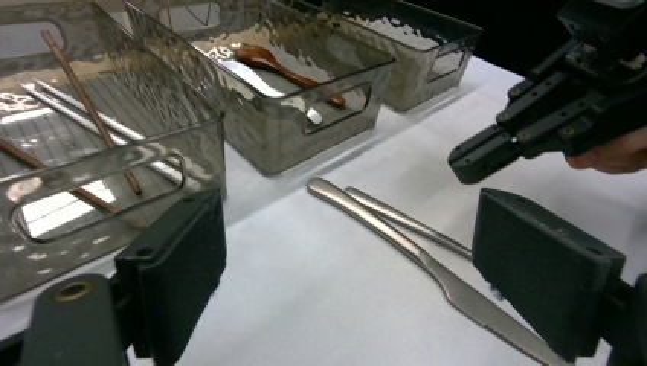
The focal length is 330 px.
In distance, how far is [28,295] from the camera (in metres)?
0.186

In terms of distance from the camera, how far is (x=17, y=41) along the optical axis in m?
0.314

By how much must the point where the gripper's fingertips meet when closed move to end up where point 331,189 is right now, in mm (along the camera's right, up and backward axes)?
(-2, 2, -163)

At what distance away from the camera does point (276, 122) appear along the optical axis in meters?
0.246

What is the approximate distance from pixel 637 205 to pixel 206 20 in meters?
0.526

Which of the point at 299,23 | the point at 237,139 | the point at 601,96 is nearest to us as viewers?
the point at 601,96

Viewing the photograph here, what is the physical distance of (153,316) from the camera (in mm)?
65

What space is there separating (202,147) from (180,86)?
67 mm

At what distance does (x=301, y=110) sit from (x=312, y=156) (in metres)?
0.058

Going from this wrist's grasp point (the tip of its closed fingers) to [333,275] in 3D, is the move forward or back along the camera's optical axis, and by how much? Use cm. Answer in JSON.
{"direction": "forward", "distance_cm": 11.0}

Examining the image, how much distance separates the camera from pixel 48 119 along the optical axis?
0.300 m

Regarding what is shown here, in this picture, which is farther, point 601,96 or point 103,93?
point 103,93

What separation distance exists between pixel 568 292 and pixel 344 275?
166mm

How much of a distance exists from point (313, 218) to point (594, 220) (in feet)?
0.848

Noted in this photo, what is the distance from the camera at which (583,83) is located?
20.5 centimetres

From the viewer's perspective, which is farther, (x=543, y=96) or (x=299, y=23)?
(x=299, y=23)

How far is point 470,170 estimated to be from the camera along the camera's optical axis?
22.5cm

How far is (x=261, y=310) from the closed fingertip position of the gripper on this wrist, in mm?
120

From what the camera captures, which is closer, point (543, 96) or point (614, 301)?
point (614, 301)

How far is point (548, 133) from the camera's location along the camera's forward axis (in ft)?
0.667

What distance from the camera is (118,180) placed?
0.255 meters

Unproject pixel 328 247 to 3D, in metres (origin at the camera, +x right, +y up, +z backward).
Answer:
(0.004, -0.047, -0.239)

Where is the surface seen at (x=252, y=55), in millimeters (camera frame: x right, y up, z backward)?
(-91, 164, -424)

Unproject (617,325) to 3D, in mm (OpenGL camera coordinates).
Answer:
(55, -27, -62)

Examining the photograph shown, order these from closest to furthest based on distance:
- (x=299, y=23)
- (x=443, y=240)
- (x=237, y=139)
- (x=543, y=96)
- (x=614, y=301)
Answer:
(x=614, y=301) < (x=543, y=96) < (x=443, y=240) < (x=237, y=139) < (x=299, y=23)

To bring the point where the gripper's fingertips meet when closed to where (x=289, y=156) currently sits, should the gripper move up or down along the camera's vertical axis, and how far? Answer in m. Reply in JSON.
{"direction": "up", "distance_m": 0.030}

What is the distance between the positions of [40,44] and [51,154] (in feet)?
0.464
